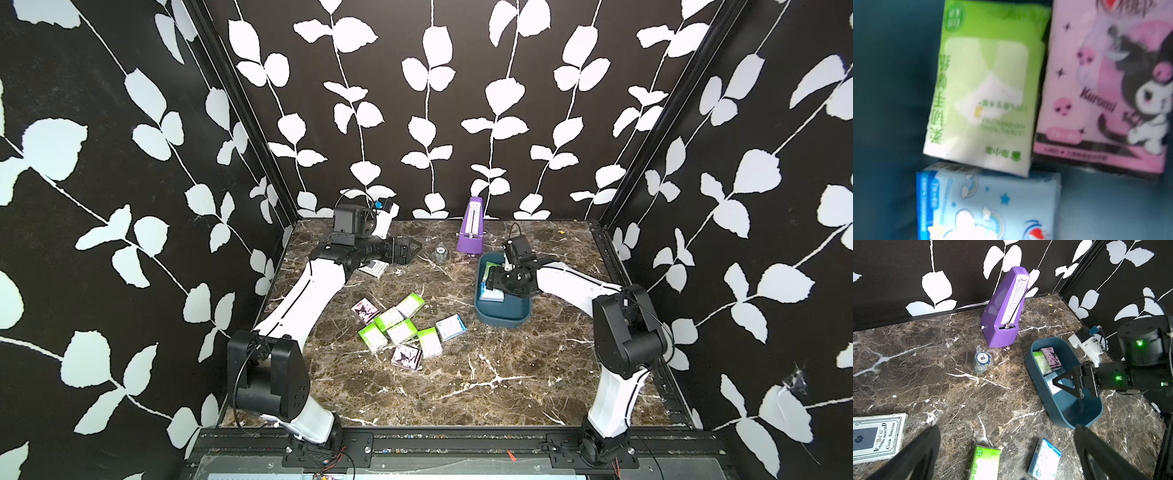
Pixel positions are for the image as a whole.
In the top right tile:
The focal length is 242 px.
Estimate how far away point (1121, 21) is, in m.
0.093
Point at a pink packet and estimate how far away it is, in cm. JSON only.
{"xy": [1108, 76], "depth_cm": 9.4}
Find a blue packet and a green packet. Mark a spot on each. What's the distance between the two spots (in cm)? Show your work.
Blue packet: at (990, 206), depth ~ 11.5 cm
Green packet: at (986, 84), depth ~ 10.7 cm
Gap in the image plane ~ 5.3 cm
Depth gap = 11.5 - 10.7 = 0.8 cm
Distance = sqrt(gap in the image plane**2 + depth gap**2) = sqrt(5.3**2 + 0.8**2) = 5.4 cm
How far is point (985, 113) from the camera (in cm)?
10.7
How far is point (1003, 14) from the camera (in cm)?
10.5
